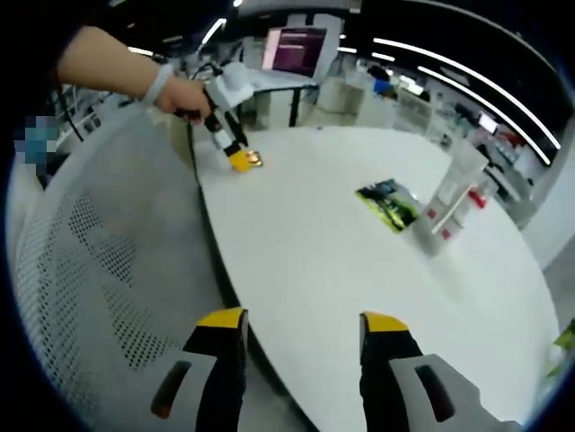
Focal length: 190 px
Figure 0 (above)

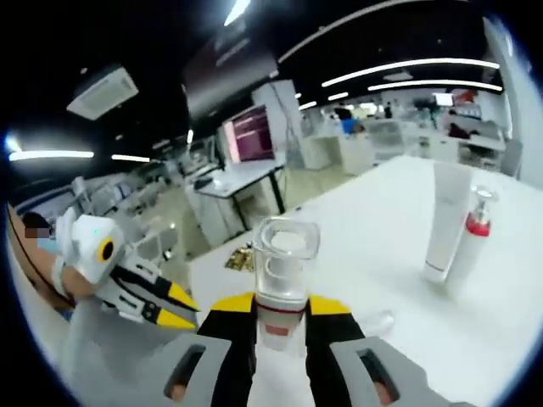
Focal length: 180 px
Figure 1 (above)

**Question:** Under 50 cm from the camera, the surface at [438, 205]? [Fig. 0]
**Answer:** yes

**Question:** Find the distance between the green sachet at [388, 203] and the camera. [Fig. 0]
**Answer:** The green sachet at [388, 203] sits about 33.9 cm away.

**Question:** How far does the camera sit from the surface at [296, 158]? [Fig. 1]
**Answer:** Approximately 383.9 cm.

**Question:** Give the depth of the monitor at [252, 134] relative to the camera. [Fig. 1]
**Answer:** 65.3 cm from the camera.

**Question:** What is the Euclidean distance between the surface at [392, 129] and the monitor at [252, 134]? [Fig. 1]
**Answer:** I'd say 152.0 cm.

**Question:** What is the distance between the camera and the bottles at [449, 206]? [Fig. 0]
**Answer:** Depth: 23.4 cm.

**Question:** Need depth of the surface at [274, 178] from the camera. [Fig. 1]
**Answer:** About 83.0 cm.

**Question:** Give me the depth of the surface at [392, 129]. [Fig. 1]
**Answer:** About 141.1 cm from the camera.

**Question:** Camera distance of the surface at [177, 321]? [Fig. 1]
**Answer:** Roughly 15.4 cm.

